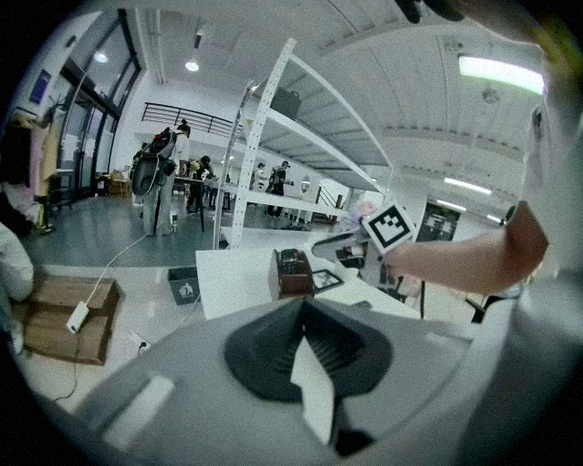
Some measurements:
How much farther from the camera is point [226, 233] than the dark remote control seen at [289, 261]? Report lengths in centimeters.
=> 70.0 centimeters.
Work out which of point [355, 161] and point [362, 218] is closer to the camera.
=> Point [362, 218].
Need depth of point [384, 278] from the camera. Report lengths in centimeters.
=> 22.7 centimeters.
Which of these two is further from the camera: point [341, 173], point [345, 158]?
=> Point [341, 173].
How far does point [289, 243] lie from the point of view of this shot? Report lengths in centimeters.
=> 114.4 centimeters.
